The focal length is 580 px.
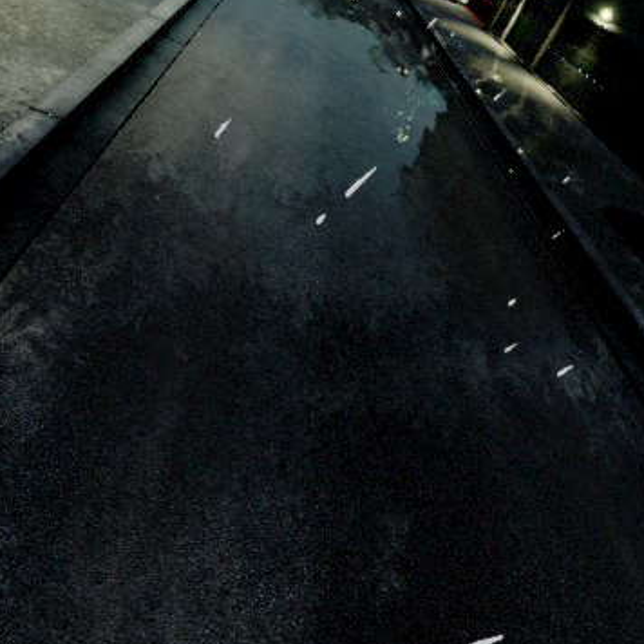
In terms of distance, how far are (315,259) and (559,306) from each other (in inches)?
146

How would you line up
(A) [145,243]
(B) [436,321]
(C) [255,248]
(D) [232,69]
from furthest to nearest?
1. (D) [232,69]
2. (B) [436,321]
3. (C) [255,248]
4. (A) [145,243]

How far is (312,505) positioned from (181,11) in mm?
10629

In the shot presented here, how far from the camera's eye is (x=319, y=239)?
6.71 meters

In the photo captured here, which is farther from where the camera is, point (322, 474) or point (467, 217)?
point (467, 217)

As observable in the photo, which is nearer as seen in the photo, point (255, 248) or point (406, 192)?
point (255, 248)

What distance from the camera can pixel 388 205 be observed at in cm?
836

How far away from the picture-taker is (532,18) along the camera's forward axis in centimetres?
2897

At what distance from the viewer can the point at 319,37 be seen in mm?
15290

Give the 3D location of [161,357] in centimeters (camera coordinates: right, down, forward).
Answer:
(-120, 27, 423)

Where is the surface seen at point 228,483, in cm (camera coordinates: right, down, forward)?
(-60, 104, 362)

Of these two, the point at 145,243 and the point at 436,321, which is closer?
the point at 145,243

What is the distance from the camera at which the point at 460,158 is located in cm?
1177

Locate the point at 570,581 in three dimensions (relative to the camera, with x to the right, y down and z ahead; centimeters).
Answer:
(178, 188, 423)

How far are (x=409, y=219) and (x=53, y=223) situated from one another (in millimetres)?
4916

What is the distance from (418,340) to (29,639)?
14.1 ft

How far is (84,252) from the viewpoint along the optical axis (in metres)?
4.78

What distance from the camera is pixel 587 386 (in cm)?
664

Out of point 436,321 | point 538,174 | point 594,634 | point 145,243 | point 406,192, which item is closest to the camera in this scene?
point 594,634

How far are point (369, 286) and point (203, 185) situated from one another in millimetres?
2209

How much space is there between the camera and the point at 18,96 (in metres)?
6.83

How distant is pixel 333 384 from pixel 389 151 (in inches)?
259

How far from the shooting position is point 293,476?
12.8ft
